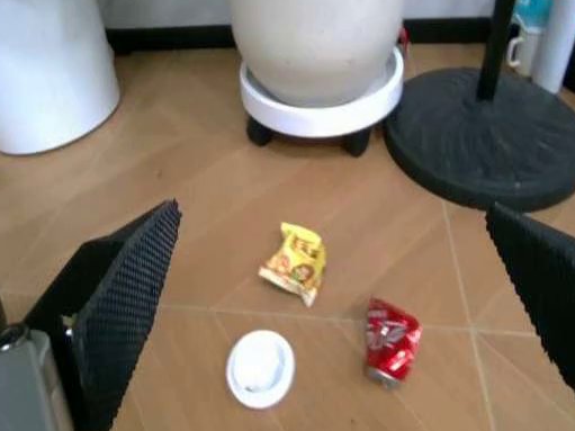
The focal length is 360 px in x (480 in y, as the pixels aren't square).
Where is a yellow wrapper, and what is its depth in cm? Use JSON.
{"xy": [295, 260], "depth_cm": 61.8}
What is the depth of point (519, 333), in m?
0.528
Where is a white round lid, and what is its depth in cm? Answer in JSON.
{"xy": [261, 366], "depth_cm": 51.0}
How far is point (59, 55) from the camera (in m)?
0.848
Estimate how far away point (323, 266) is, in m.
0.618
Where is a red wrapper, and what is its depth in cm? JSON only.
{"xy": [391, 340], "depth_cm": 47.4}
